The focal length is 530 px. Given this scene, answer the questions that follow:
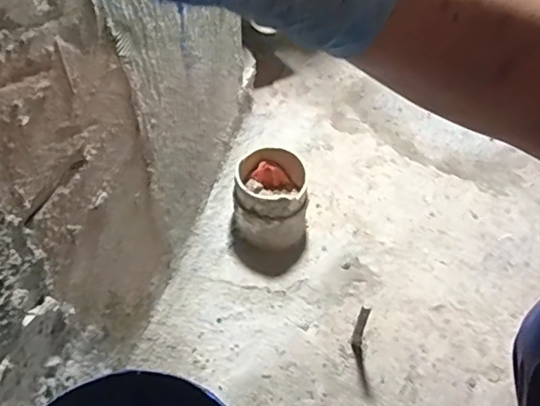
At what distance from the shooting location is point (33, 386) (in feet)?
1.50

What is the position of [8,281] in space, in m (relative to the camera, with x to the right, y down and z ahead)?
(-0.189, 0.057, 0.382)

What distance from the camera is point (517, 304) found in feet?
2.63

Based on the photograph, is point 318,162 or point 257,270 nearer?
point 257,270

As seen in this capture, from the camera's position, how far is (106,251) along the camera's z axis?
0.54 meters

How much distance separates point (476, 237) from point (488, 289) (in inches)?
4.14

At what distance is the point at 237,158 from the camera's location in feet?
3.09

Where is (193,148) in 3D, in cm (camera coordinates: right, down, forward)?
(-10.4, -7.3, 71.6)

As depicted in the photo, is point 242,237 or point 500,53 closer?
point 500,53

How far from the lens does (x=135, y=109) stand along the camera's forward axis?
52.3 cm

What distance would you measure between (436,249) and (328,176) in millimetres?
224

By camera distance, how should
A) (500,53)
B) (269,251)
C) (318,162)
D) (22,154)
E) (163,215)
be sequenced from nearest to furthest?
(500,53) < (22,154) < (163,215) < (269,251) < (318,162)

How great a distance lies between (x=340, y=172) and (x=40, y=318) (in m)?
0.62

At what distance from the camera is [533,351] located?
0.37 m

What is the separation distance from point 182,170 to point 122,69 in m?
0.23

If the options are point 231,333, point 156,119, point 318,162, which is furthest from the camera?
point 318,162

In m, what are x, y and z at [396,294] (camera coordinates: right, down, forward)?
(0.193, 0.140, 0.806)

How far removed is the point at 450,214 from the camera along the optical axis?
92.0 cm

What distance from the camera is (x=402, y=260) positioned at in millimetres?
849

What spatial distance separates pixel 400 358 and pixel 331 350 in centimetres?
9.7

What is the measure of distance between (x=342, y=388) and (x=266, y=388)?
10.3 centimetres

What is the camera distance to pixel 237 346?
73.1 centimetres
